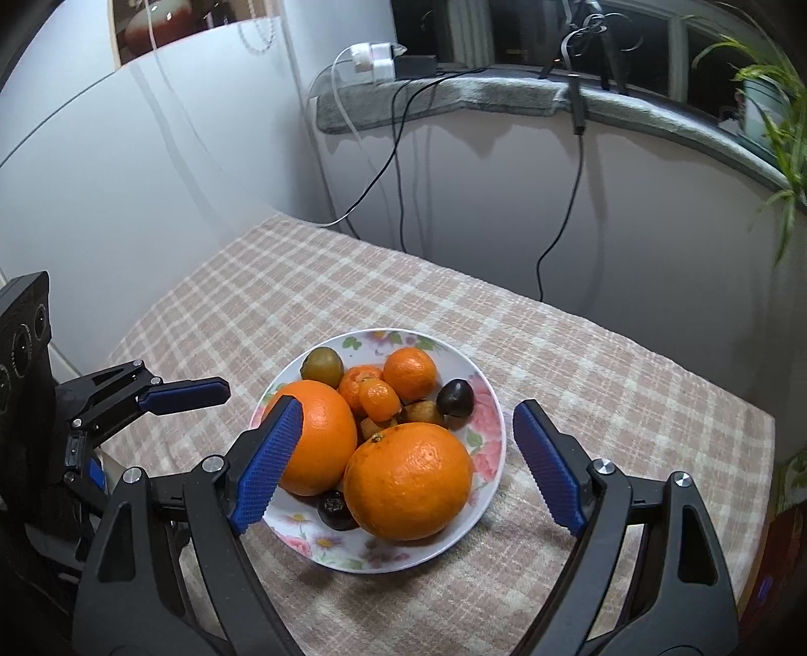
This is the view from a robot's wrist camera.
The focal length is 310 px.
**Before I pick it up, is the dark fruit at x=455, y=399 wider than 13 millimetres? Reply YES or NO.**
YES

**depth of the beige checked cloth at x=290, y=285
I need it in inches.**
~14.3 inches

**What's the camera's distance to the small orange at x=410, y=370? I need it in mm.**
~200 millimetres

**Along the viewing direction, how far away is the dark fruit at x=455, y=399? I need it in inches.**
~7.5 inches

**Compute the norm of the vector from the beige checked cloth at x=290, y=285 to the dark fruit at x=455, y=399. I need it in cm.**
~26.1 centimetres

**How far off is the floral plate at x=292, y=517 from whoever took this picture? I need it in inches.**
~6.3 inches

